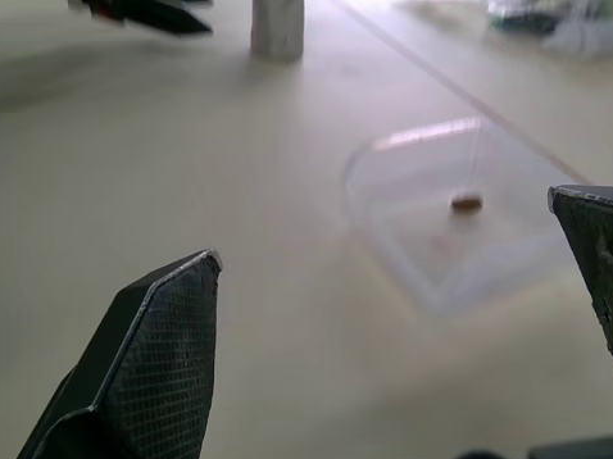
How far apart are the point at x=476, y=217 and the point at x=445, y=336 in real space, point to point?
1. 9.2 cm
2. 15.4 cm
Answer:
1
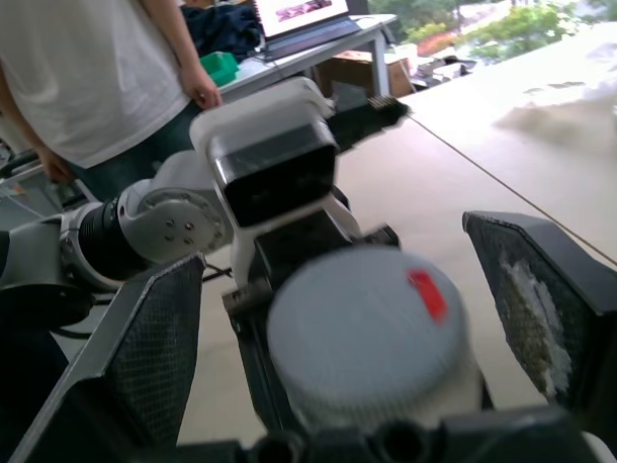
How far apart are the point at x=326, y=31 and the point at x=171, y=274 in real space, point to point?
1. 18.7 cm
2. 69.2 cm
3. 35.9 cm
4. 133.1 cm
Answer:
4
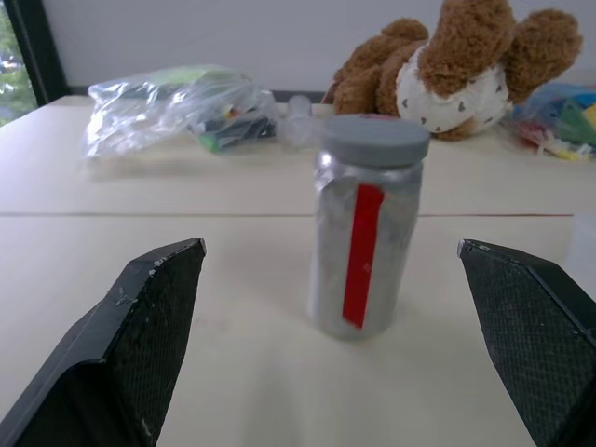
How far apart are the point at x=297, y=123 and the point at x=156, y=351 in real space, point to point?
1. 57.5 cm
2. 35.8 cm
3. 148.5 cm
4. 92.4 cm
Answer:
2
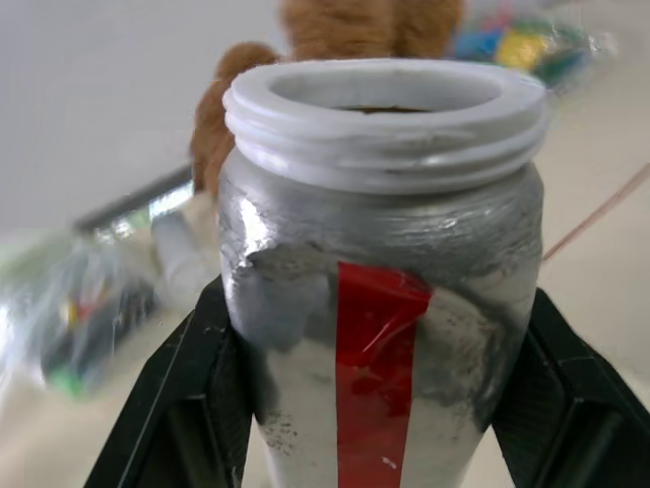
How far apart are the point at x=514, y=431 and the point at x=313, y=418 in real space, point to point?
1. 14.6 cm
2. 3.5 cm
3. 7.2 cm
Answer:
2
